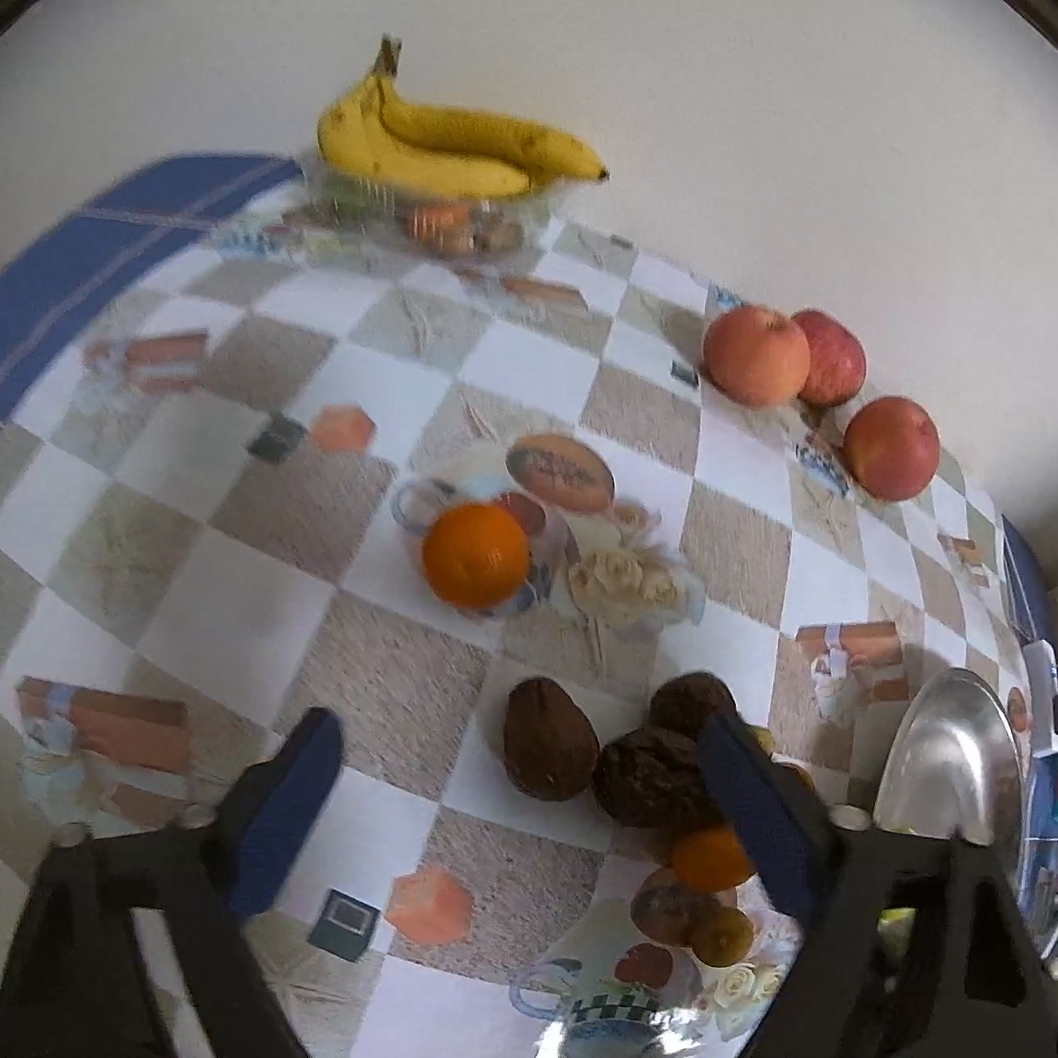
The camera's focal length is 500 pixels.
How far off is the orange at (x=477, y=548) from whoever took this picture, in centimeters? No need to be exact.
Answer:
Approx. 17 cm
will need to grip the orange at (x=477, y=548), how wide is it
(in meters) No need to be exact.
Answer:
Approx. 0.04 m
